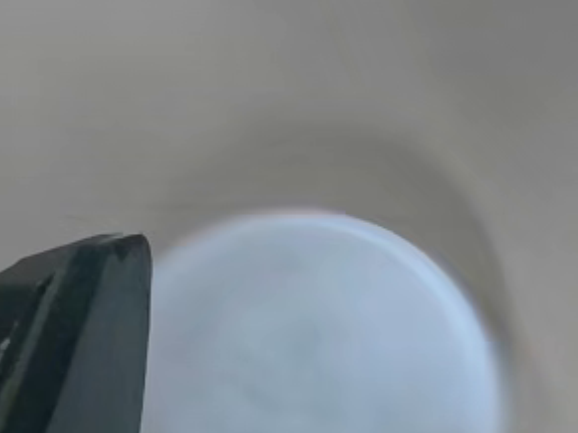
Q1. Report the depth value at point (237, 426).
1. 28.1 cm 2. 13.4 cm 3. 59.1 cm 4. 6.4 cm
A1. 2

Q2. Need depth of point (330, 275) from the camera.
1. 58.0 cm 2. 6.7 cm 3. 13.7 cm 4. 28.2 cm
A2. 3

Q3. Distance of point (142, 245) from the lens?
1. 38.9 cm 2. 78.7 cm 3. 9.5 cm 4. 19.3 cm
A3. 3

